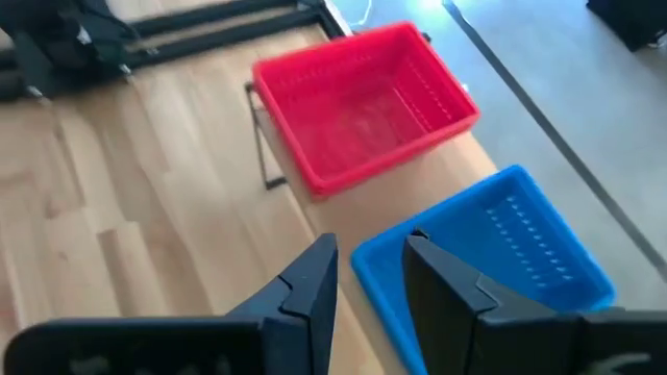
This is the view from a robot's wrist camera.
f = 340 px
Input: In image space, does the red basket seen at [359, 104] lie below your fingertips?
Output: no
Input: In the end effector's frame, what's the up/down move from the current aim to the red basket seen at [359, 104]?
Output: up 0.015 m
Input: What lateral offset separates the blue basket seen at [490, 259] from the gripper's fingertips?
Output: right 0.121 m
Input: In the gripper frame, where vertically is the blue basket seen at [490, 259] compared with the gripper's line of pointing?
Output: down 0.105 m
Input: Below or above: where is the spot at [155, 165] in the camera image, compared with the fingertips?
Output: above
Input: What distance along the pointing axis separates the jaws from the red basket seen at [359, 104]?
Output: roughly 0.261 m
